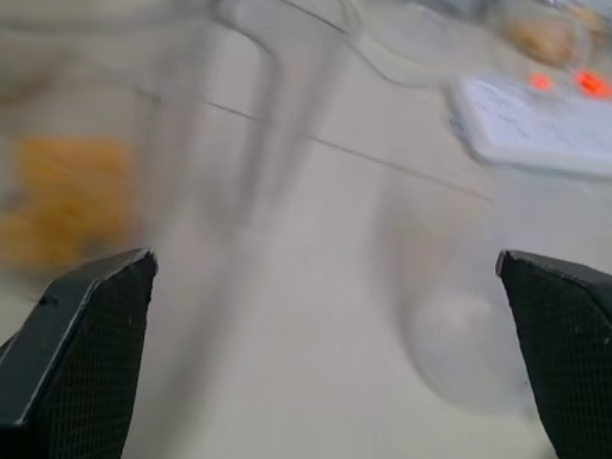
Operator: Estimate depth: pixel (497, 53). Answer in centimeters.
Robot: 57.5 centimeters.
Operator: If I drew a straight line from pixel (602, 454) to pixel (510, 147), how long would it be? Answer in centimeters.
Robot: Around 41.5 centimeters.
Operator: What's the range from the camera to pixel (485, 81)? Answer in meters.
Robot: That's 0.490 meters.
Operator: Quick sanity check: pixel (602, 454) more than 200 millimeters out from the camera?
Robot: no
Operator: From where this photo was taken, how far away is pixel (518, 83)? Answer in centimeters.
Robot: 49.8 centimeters.
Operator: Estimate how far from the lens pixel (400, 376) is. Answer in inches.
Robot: It's roughly 11.5 inches from the lens.
